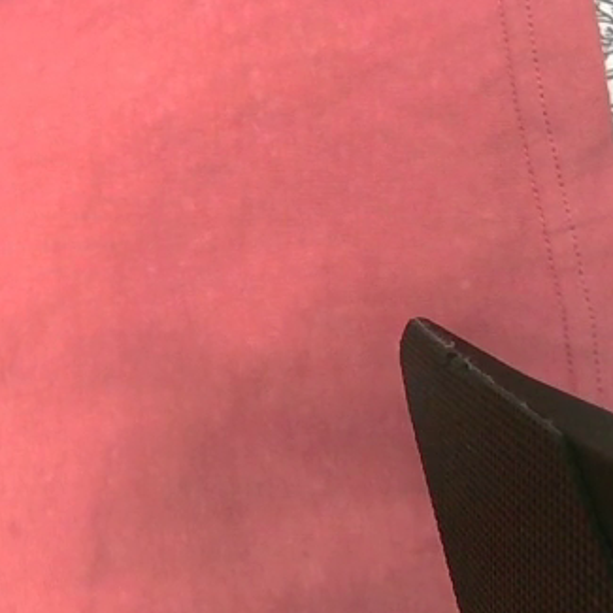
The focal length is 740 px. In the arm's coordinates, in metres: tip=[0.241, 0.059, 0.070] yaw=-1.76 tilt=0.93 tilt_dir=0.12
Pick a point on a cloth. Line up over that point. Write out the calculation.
Cloth: at (268, 131)
Spot straight below the gripper: (273, 311)
Error right in the picture: about -0.001 m
Error up in the picture: about 0.049 m
Picture right, in the arm's axes = (cos(yaw), sin(yaw)) = (cos(-1.76), sin(-1.76)) = (-0.188, -0.982)
Picture up, in the arm's axes = (-sin(yaw), cos(yaw)) = (0.982, -0.188)
Move = error right * picture right + error up * picture up = -0.001 * (-0.188, -0.982) + 0.049 * (0.982, -0.188) = (0.048, -0.008) m
New position = tip + move = (0.241, 0.059) + (0.048, -0.008) = (0.289, 0.051) m
Distance to move = sqrt(0.048^2 + (-0.008)^2) = 0.049 m
Lined up before the move (within 0.02 m)? 0.049 >= 0.02, so no
